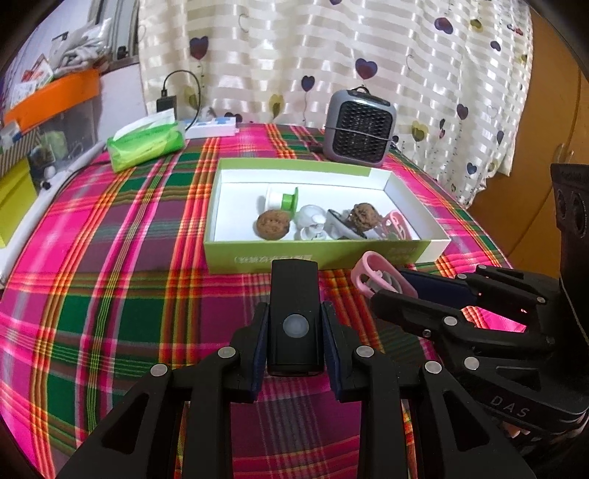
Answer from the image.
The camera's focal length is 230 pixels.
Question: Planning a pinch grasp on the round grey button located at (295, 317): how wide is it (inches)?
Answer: Approx. 0.5 inches.

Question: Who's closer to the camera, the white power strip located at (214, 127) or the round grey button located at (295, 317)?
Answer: The round grey button.

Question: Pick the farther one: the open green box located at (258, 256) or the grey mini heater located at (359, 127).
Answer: The grey mini heater.

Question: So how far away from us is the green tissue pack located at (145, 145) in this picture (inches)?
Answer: Approx. 11.1 inches.

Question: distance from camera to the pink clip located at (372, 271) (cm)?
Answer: Approx. 12.7 centimetres.

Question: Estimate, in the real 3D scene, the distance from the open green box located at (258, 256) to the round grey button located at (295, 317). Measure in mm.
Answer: Approx. 68 millimetres.

